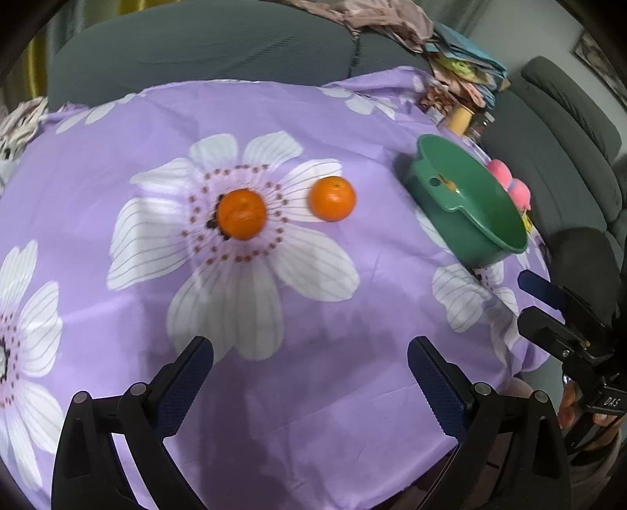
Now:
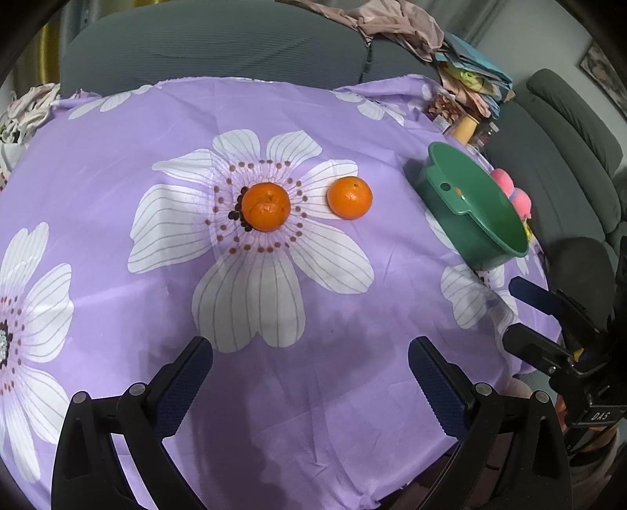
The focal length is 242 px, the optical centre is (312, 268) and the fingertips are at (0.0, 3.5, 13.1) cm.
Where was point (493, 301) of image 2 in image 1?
[489, 301]
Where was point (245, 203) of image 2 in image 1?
[222, 212]
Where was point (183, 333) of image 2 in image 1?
[159, 348]
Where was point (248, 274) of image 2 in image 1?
[225, 285]
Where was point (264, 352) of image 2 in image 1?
[241, 365]
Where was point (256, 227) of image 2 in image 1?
[234, 236]
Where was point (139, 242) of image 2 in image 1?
[117, 258]
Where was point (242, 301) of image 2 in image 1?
[218, 314]
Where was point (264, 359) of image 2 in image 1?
[241, 372]
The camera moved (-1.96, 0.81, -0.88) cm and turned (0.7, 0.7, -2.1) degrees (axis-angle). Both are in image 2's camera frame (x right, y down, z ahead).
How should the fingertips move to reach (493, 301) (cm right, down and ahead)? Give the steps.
Same point in image 1: (489, 301)
Lens distortion: too large to triangulate
Depth by eye ≈ 21.6 cm
Right of the camera ≈ 20.4 cm
Down from the camera ≈ 3.7 cm
From the fingertips = (right, down, depth) − fingertips = (20.4, 3.7, 21.6) − (0.0, 3.5, 13.1) = (20.4, 0.2, 8.5) cm
Would the fingertips close on that exact spot? no
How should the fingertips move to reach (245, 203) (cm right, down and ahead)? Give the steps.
Same point in image 1: (222, 212)
Lens distortion: too large to triangulate
Depth by eye ≈ 19.4 cm
Right of the camera ≈ -5.6 cm
Down from the camera ≈ -5.5 cm
From the fingertips = (right, down, depth) − fingertips = (-5.6, -5.5, 19.4) − (0.0, 3.5, 13.1) = (-5.6, -9.0, 6.3) cm
Would the fingertips close on that exact spot? no
